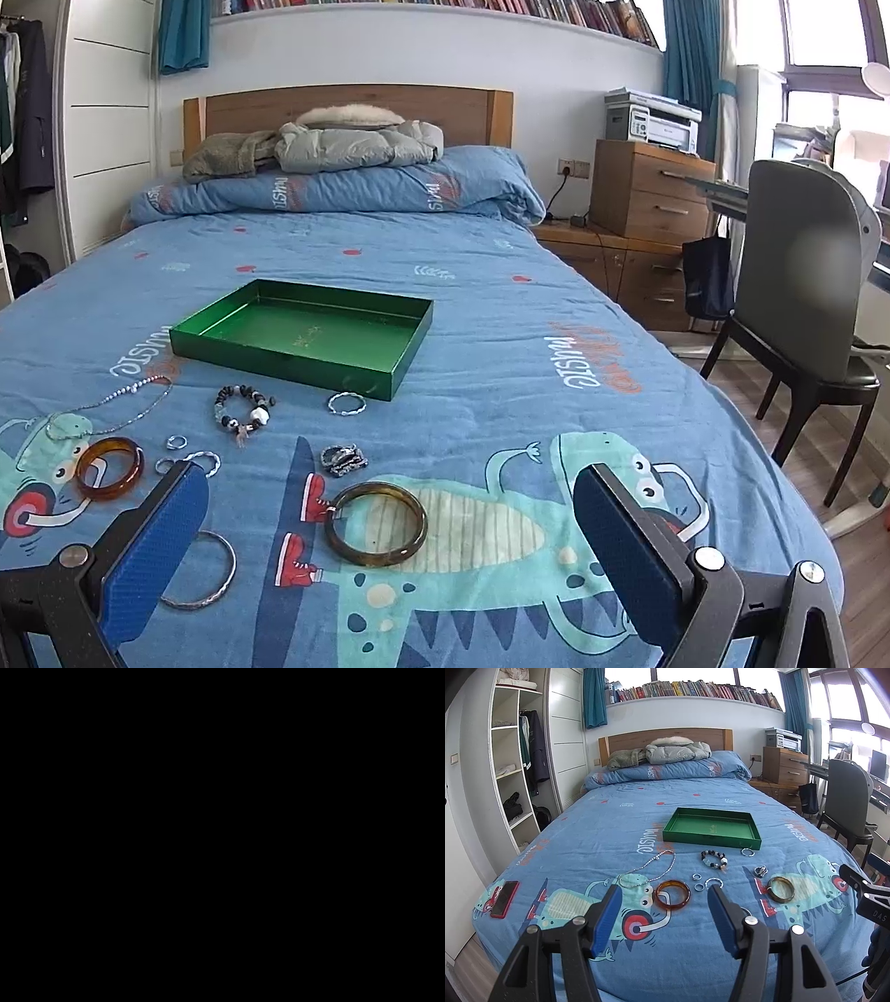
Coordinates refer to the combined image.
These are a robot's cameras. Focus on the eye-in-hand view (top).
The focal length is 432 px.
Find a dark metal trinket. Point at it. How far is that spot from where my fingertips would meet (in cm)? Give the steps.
Where the fingertips would meet: at (394, 456), depth ~ 12.9 cm
Dark metal trinket: at (343, 459), depth ~ 35.8 cm
Ahead = object depth - fingertip depth = 35.8 - 12.9 = 22.9 cm
Right of the fingertips ~ -4.2 cm
Down from the fingertips ~ 6.8 cm
Straight-line distance = sqrt(ahead**2 + right**2 + down**2) = sqrt(22.9**2 + (-4.2)**2 + 6.8**2) = 24.3 cm
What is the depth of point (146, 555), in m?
0.072
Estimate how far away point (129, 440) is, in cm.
35.9
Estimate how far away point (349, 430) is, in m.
0.400
